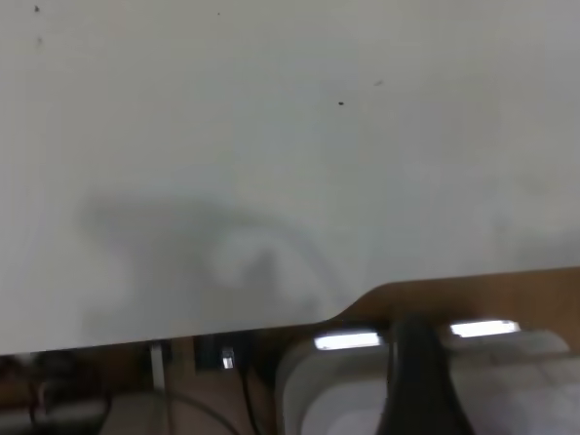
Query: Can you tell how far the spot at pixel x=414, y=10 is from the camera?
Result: 43.6 centimeters
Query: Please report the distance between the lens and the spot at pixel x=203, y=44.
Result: 41.5 centimeters
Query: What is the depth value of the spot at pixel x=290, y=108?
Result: 42.5 centimeters
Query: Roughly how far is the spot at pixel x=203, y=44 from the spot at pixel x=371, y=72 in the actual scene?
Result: 12.1 centimeters
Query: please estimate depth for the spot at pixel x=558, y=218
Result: 45.9 centimeters
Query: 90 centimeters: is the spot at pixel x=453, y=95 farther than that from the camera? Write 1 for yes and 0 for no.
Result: 0
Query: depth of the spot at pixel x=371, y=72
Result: 43.3 centimeters
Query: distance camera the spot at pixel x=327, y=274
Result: 43.3 centimeters
